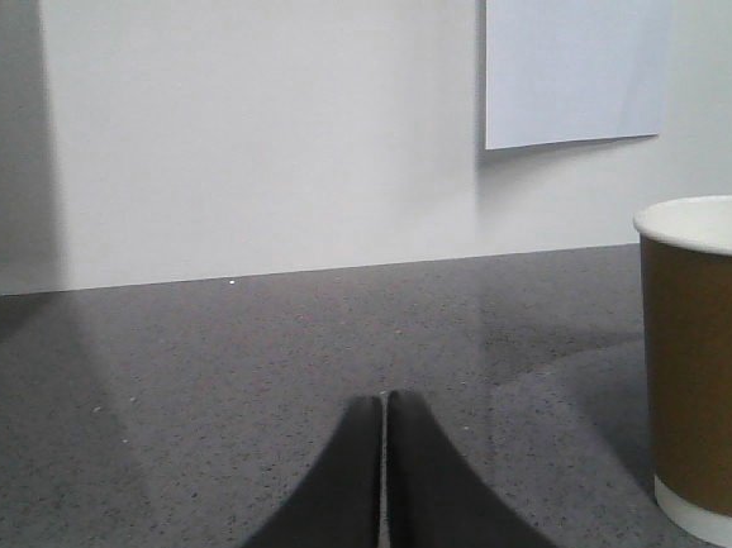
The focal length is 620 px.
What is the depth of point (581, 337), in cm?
45.7
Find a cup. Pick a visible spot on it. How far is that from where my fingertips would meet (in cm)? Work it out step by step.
Where the fingertips would meet: pixel (381, 432), depth ~ 12.0 cm
Cup: pixel (722, 368), depth ~ 23.2 cm
Ahead = object depth - fingertip depth = 23.2 - 12.0 = 11.2 cm
Right of the fingertips ~ 12.6 cm
Down from the fingertips ~ 0.4 cm
Total distance = sqrt(ahead**2 + right**2 + down**2) = sqrt(11.2**2 + 12.6**2 + 0.4**2) = 16.9 cm
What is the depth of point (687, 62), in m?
0.608
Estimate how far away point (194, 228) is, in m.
0.642
